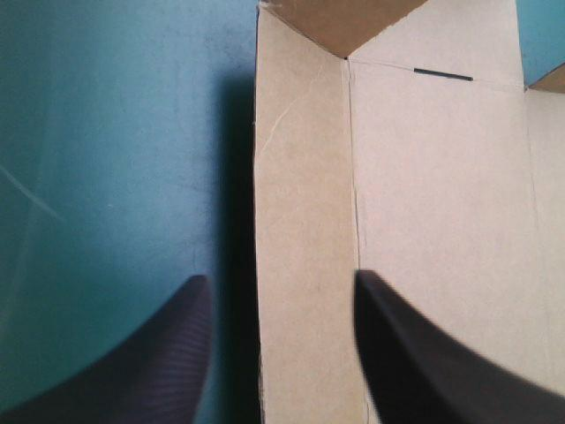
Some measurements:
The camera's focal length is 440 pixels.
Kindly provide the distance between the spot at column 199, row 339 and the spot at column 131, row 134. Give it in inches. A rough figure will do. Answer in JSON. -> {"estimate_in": 6}
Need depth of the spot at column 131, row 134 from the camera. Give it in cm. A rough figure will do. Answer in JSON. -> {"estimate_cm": 24}
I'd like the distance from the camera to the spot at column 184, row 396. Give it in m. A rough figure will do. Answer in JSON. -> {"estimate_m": 0.09}
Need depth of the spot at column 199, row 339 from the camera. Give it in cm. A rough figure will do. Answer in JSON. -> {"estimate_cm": 10}
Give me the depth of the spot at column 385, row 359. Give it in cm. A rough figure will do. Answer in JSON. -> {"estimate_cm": 9}
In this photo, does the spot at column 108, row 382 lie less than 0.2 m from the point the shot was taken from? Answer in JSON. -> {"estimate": true}
